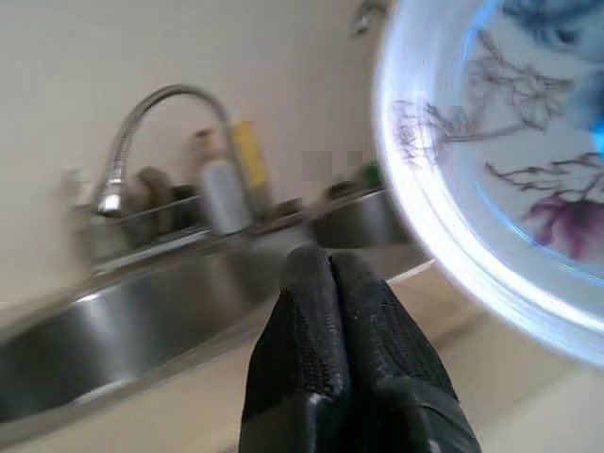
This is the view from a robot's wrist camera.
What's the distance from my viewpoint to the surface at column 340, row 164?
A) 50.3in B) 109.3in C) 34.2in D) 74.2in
C
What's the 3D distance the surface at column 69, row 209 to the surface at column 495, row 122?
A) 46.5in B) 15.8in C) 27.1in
C
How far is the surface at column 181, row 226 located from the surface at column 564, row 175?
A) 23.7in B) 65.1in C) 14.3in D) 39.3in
A
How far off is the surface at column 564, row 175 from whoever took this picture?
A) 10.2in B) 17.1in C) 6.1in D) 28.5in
C
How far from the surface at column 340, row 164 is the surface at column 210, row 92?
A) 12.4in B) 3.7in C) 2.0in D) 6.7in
A
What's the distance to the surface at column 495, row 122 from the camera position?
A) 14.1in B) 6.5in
B
